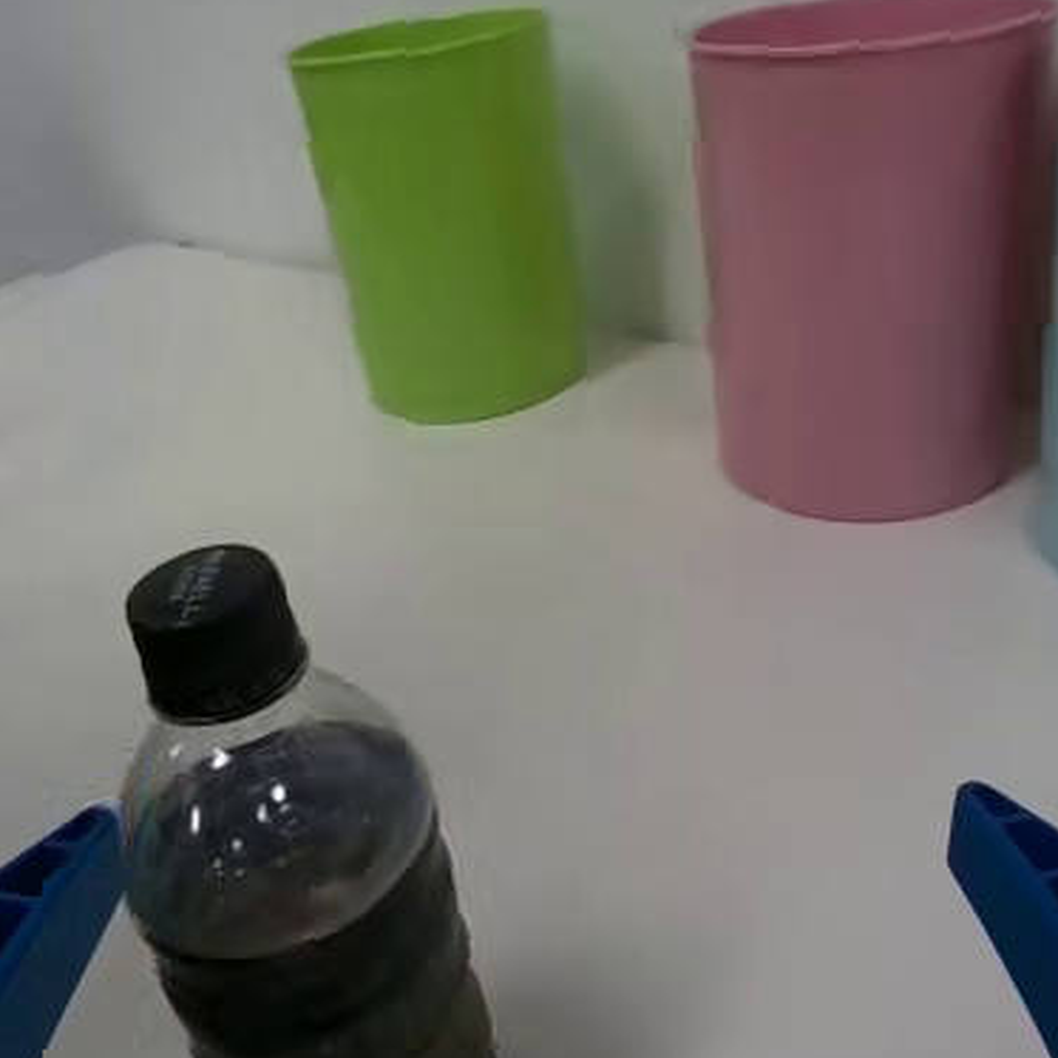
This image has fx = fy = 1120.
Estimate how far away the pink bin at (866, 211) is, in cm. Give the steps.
True size ≈ 14.4 cm
Edges: (709, 266), (1029, 247)
Size in pixels = sqrt((1029 - 709)^2 + (266 - 247)^2) = 321 px
Depth = focal length * true size / size in pixels = 1120 * 14.4 / 321 = 50.2 cm
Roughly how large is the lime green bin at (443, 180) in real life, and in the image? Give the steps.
True size ≈ 26.5 cm
Edges: (416, 22), (464, 422)
Size in pixels = sqrt((464 - 416)^2 + (422 - 22)^2) = 403 px
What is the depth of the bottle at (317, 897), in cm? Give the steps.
True size ≈ 6.4 cm
Edges: (149, 941), (449, 863)
Size in pixels = sqrt((449 - 149)^2 + (941 - 863)^2) = 310 px
Depth = focal length * true size / size in pixels = 1120 * 6.4 / 310 = 23.1 cm
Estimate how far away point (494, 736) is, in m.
0.444
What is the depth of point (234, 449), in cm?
71.1
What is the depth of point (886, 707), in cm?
43.0
